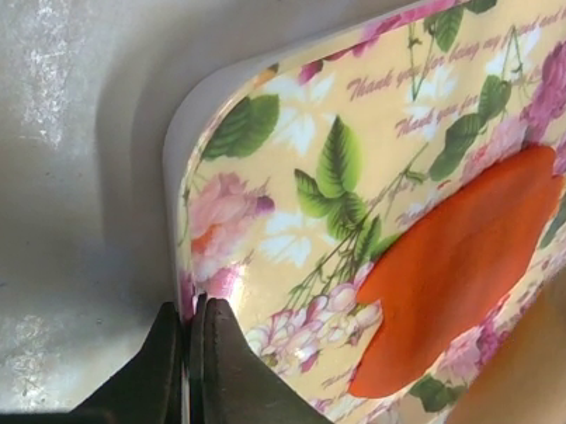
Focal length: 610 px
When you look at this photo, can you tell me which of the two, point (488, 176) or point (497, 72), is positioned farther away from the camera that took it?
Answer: Point (488, 176)
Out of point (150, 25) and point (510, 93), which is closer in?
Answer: Point (150, 25)
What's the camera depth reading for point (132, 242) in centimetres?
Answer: Around 13.0 cm
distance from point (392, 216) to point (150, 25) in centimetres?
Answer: Around 10.7 cm
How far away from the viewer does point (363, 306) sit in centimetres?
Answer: Around 21.1 cm
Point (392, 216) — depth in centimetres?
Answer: Around 19.2 cm
